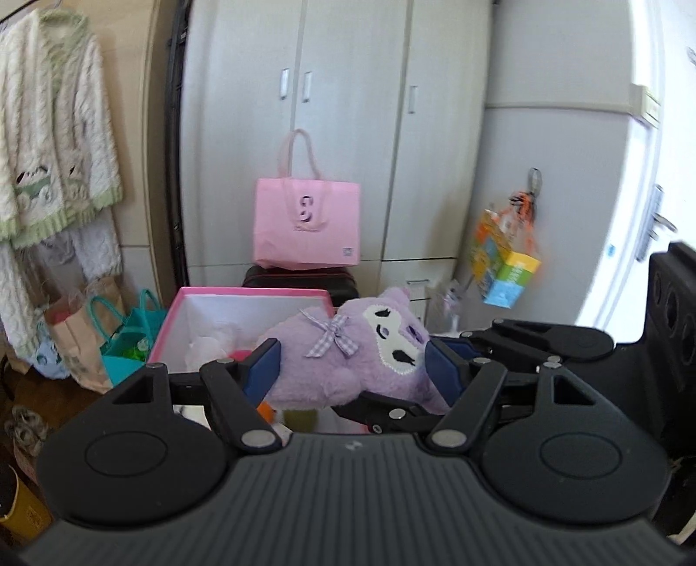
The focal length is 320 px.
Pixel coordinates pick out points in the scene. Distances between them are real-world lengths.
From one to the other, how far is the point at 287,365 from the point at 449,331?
121.3cm

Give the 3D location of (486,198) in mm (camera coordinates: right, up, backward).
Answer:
(510, 265, -1127)

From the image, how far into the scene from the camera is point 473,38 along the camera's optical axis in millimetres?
920

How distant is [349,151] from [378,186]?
16.2 cm

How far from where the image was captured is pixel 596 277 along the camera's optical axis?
649 millimetres

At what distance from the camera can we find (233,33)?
2.426ft

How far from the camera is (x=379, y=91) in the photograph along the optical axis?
3.101ft

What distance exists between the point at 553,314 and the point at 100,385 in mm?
1452

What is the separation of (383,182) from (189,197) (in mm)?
649

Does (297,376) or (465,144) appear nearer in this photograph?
(297,376)

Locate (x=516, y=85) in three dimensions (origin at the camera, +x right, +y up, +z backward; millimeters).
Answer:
(582, 644, -898)

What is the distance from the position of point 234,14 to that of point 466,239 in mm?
1185

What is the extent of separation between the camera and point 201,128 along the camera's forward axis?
84.4 centimetres

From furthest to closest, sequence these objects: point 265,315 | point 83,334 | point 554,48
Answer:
point 83,334, point 554,48, point 265,315

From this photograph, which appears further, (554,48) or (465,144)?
(465,144)

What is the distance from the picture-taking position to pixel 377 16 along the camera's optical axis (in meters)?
0.820

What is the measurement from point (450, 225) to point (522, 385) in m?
1.224

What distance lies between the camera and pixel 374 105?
0.962 m

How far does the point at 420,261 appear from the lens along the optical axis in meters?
1.278

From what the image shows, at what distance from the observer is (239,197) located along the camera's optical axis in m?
0.975

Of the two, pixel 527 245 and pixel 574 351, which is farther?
pixel 527 245

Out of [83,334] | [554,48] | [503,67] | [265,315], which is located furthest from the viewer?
[503,67]

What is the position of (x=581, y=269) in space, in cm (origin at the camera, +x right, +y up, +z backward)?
(60.2, -0.1, -69.3)
